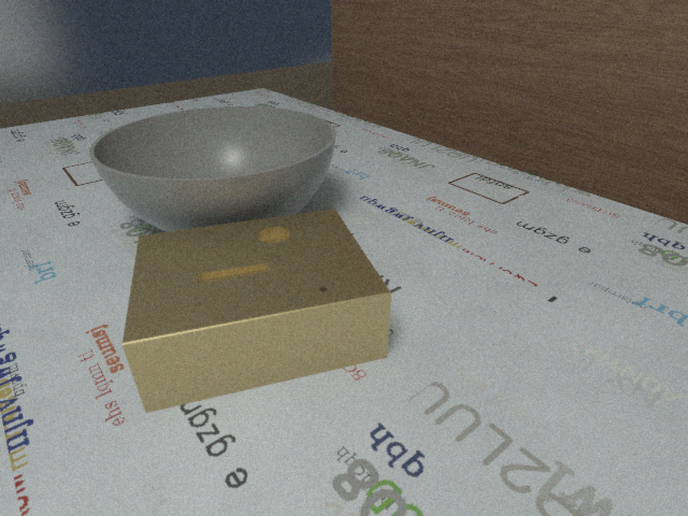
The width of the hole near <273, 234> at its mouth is 0.020 m.
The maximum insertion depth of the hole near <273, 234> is 0.009 m.
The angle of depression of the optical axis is 32°.
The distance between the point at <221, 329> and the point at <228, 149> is 0.271 m.
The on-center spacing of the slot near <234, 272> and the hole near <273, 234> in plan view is 0.044 m.
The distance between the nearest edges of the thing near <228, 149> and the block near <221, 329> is 0.011 m.
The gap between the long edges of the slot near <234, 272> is 0.009 m.
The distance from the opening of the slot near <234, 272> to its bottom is 0.004 m.
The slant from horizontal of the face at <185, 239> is 0°.
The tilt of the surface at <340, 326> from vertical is 0°.
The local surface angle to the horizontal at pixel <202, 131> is 70°.
